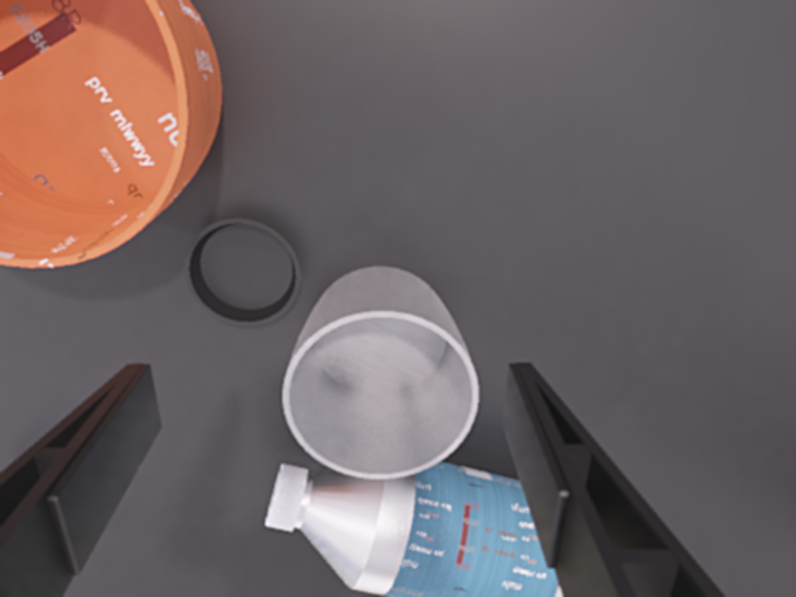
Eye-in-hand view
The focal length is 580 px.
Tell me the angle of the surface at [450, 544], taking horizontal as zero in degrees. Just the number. 34
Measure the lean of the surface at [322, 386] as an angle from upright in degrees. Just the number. 6
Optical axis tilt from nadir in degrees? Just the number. 23
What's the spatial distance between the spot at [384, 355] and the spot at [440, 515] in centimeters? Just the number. 8
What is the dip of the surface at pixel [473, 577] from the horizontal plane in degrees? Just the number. 13
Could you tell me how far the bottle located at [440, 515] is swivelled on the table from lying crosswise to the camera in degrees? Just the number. 18
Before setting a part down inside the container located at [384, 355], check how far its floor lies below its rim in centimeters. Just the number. 6
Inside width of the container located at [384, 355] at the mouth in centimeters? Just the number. 7
